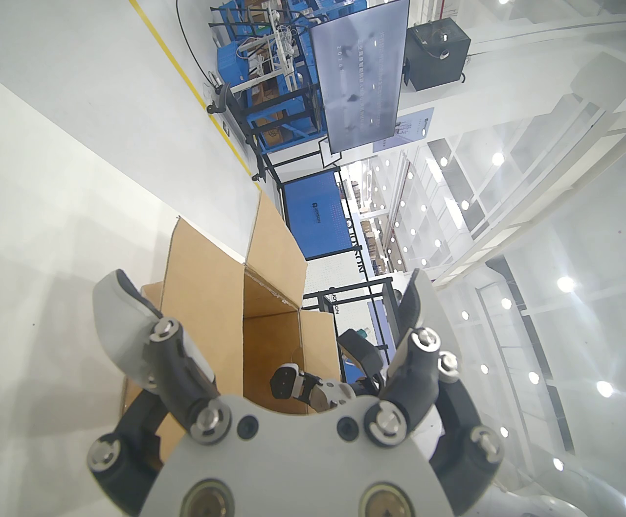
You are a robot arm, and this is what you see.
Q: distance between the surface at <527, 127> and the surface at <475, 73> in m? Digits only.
1.47
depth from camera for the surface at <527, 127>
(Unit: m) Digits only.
3.50
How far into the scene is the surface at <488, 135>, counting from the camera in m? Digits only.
3.85
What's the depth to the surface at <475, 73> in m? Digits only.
2.96
